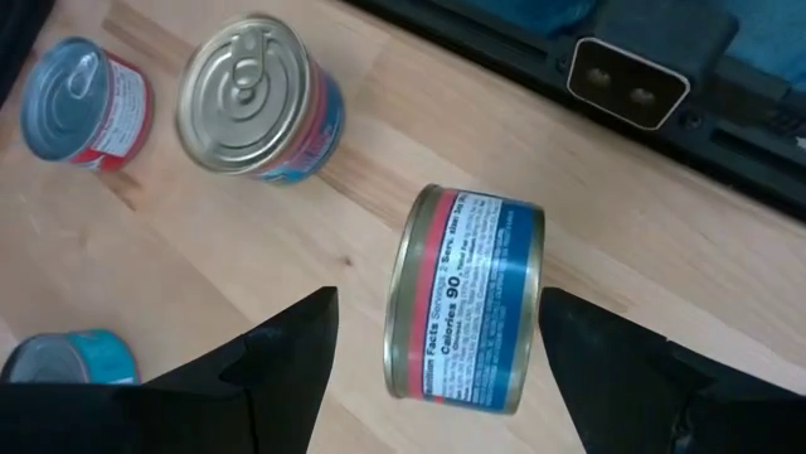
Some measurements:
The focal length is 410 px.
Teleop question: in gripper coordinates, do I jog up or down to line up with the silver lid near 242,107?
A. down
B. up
B. up

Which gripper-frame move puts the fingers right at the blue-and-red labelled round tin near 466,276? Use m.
Right by 0.008 meters / up by 0.001 meters / forward by 0.013 meters

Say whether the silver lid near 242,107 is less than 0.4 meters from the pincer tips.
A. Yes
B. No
A. Yes

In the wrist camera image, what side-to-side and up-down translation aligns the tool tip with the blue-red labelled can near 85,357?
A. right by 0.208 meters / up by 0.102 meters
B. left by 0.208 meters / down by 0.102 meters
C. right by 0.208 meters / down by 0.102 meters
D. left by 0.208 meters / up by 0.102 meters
B. left by 0.208 meters / down by 0.102 meters

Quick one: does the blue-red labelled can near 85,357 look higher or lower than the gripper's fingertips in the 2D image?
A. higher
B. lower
B. lower

